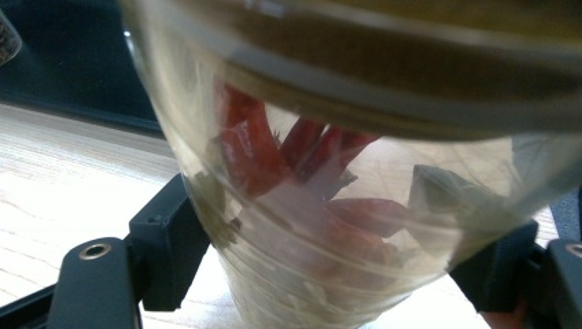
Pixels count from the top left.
Could you figure out which of the point at x=66, y=189 and the point at x=416, y=296 is farther away? Answer: the point at x=66, y=189
What's the z-distance of the point at x=33, y=25 from the camera? Answer: ~25.3 centimeters
If you stretched a string from the point at x=66, y=189 straight to the point at x=41, y=241, how long would it be? Answer: ~3.2 centimeters
what depth is the point at x=41, y=241 at Answer: ~15.6 centimeters
What is the direct line distance between the point at x=55, y=113 and the point at x=157, y=144? Answer: ~8.2 centimeters
Between the point at x=33, y=25 and the point at x=416, y=296, how far is it? Answer: ~35.4 centimeters
How far is the point at x=157, y=144 from where the picture was taken? Answer: ~19.9 centimeters
